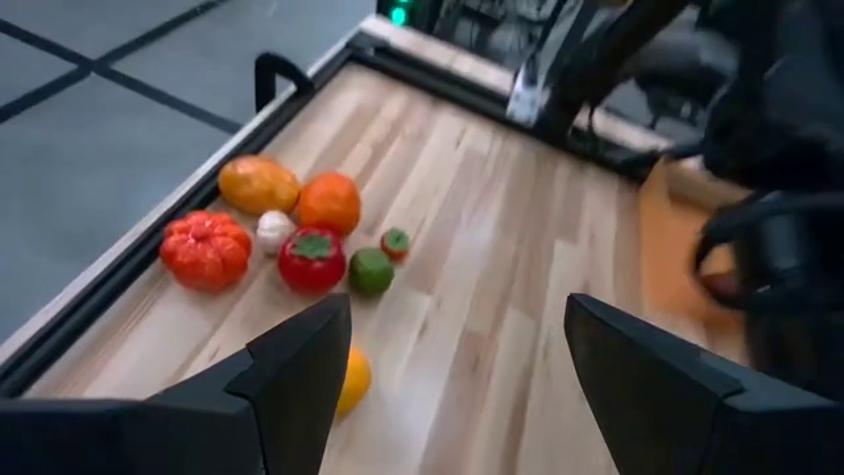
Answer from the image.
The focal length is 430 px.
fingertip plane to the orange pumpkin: 26.9 cm
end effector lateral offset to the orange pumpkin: 21.2 cm left
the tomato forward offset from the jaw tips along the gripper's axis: 28.1 cm
